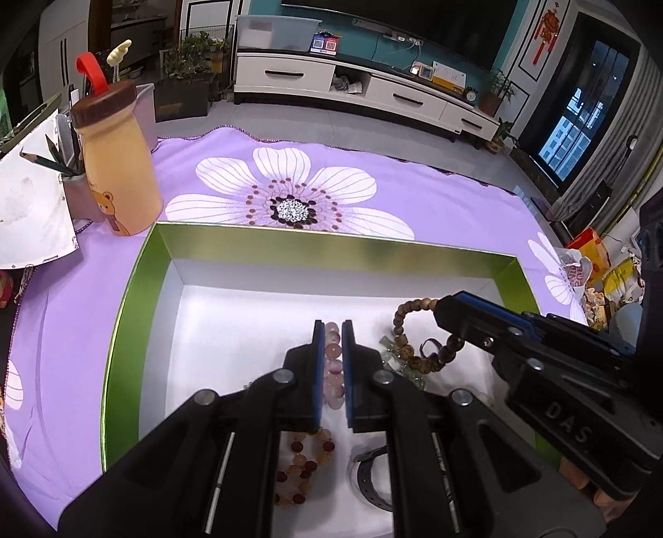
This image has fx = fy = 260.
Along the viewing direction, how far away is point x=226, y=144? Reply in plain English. From the lens, point x=226, y=144 is about 29.5 centimeters away.
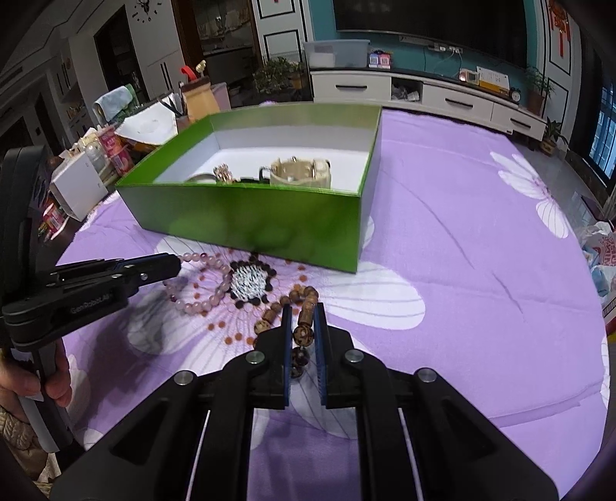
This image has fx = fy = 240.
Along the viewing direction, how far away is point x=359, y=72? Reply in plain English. From the lens, point x=359, y=72 is about 133.1 centimeters away.
